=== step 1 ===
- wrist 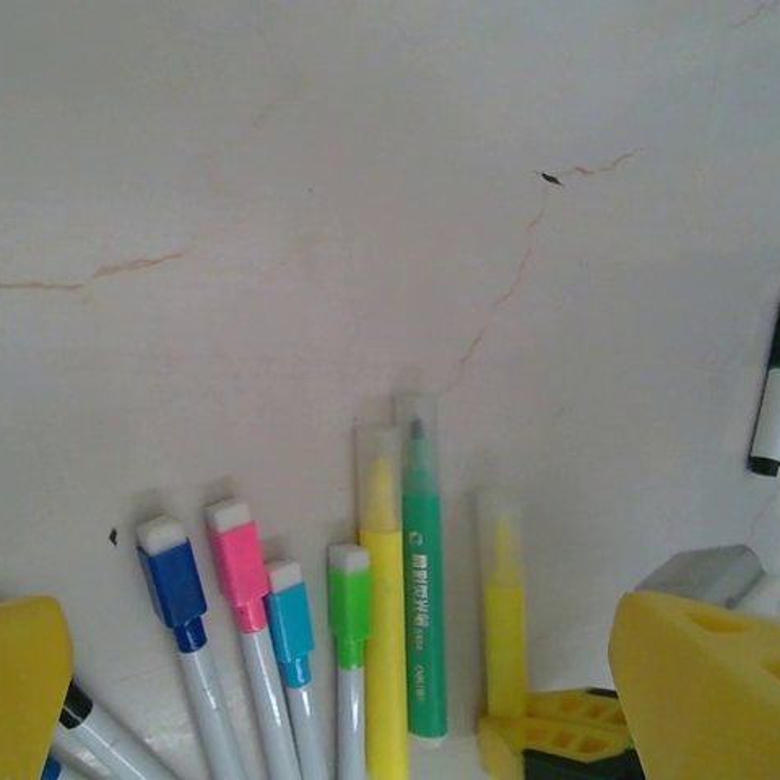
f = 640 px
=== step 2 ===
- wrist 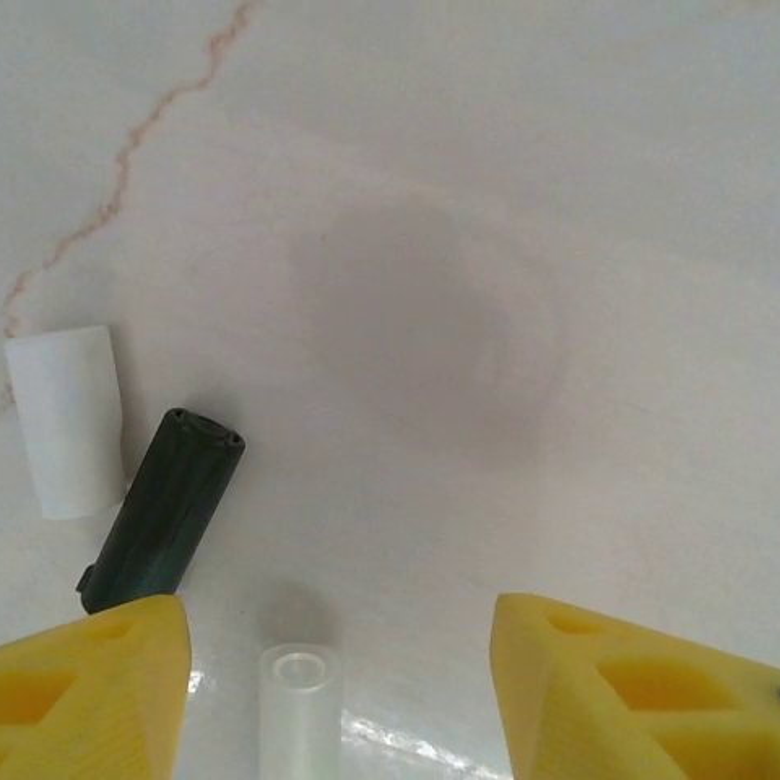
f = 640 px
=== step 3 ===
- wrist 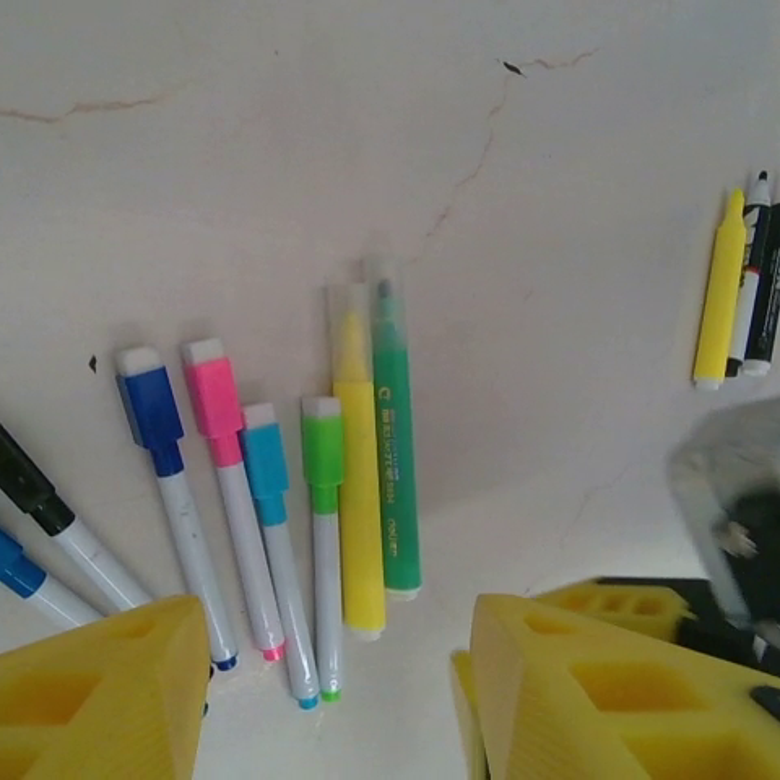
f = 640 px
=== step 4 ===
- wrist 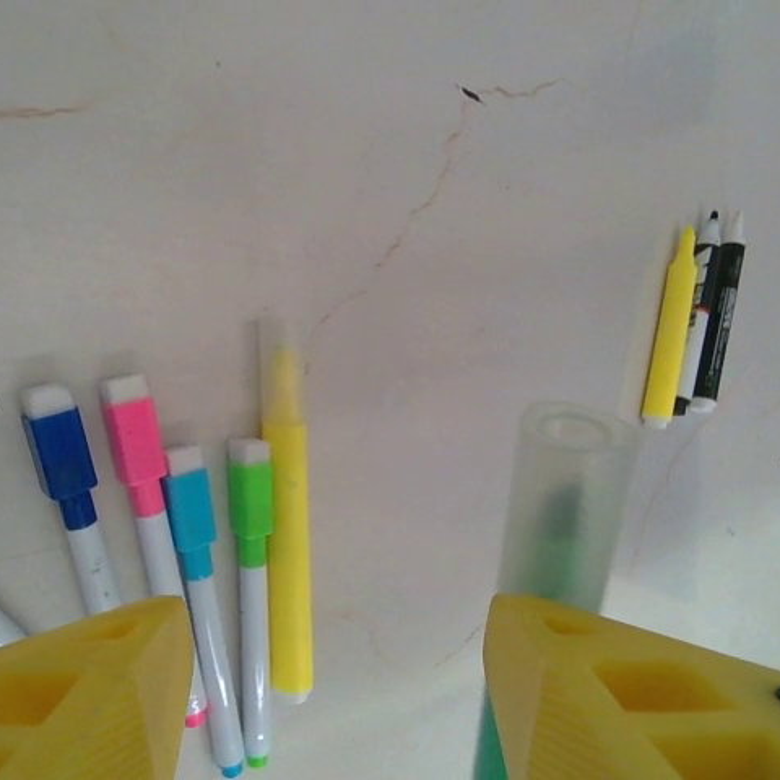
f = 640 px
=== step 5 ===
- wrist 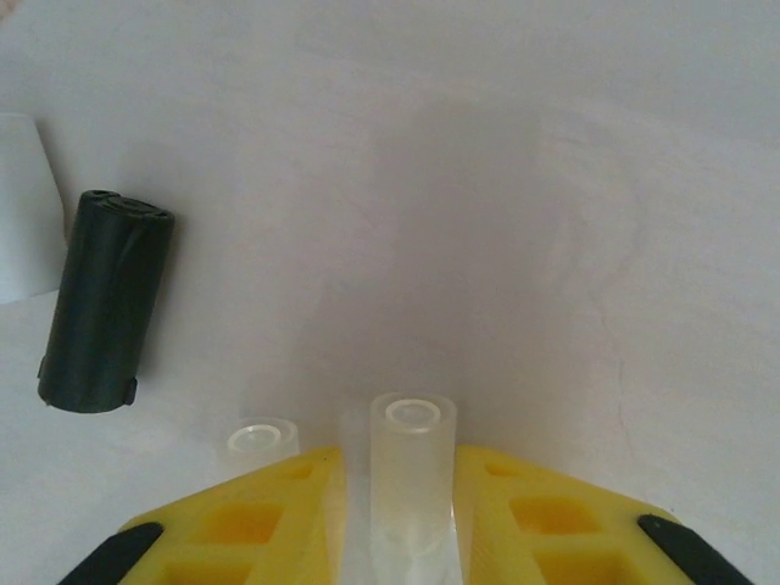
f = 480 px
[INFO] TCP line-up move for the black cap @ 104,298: 2.0 inches left; 1.4 inches up.
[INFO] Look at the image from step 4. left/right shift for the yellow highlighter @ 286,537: 0.7 inches left.
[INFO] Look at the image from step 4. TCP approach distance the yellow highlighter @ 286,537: 4.1 inches.
